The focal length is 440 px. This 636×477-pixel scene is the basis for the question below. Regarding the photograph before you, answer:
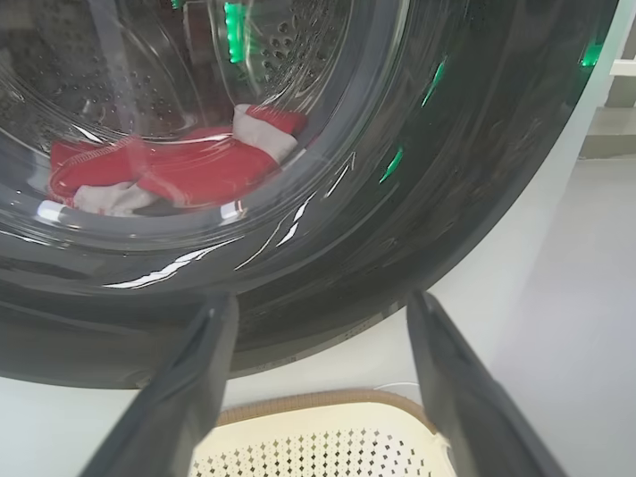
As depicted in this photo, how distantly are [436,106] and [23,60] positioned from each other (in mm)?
258

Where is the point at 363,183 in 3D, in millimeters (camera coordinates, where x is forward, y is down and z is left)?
(269, -34, -28)

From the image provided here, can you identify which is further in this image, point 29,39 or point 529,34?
point 29,39

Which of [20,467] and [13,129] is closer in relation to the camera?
[13,129]

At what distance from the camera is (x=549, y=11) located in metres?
0.199

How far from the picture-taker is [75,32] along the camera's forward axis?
10.49 inches

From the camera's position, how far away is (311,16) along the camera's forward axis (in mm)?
265

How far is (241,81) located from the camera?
29.7 centimetres

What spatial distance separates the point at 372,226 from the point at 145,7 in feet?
0.640

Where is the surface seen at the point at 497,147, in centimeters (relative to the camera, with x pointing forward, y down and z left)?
(23.7, -5.0, -9.8)

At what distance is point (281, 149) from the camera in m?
0.301

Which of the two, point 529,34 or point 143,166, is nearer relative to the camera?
point 529,34

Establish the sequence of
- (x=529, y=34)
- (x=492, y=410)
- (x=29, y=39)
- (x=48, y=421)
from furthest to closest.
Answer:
(x=48, y=421) → (x=29, y=39) → (x=529, y=34) → (x=492, y=410)

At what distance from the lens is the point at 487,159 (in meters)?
0.242

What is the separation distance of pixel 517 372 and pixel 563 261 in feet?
1.017

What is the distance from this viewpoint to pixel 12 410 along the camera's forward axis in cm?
33.7

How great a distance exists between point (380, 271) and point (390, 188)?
0.054 metres

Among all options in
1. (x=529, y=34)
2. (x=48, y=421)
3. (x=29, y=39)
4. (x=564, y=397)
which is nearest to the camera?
(x=529, y=34)

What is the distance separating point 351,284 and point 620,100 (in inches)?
58.50

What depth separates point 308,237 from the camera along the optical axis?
0.284 m

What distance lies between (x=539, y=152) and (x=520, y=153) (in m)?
0.011

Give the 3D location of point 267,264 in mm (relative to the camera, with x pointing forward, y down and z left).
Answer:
(289, 18, 33)

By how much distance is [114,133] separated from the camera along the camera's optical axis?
0.306 metres
